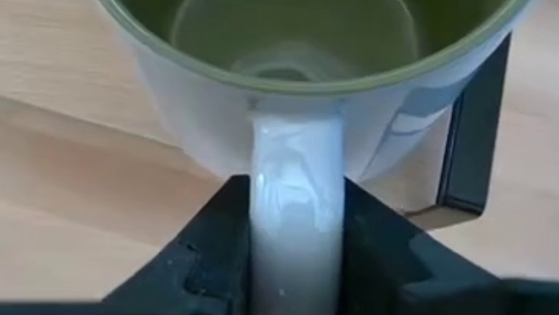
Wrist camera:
<question>How far is point <356, 63> from me, looking through this camera, in m?</question>
<answer>0.142 m</answer>
<question>What is the Euclidean distance between point <49, 161> and point <356, 63>, in m?</question>
<answer>0.245 m</answer>
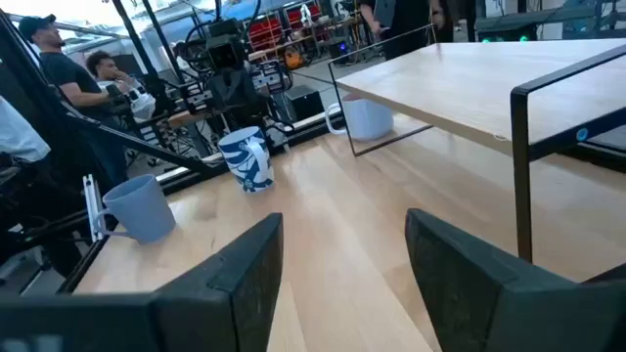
<question>How far is point <239, 113> from me, looking through this camera, in m?</question>
<answer>0.699 m</answer>
<question>What is the Euclidean distance between point <401, 107> and point <239, 113>, in m?</question>
<answer>0.455 m</answer>
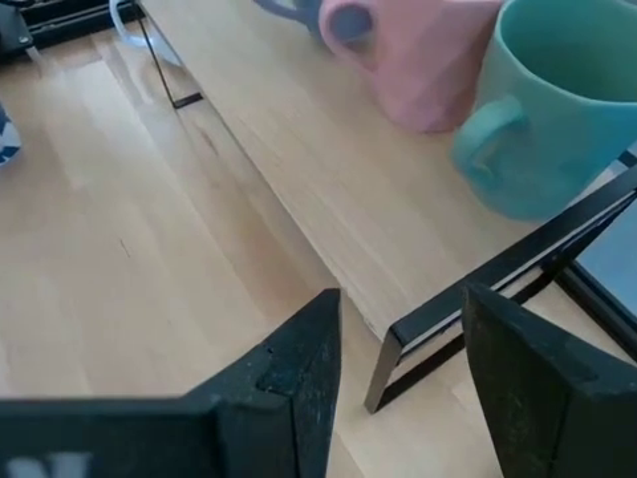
<question>How far is point <548, 355> from me, looking through this camera, in m?</question>
<answer>0.066 m</answer>
<question>What is the Euclidean distance between point <250, 270> and point <508, 149>, in m?</question>
<answer>0.263 m</answer>
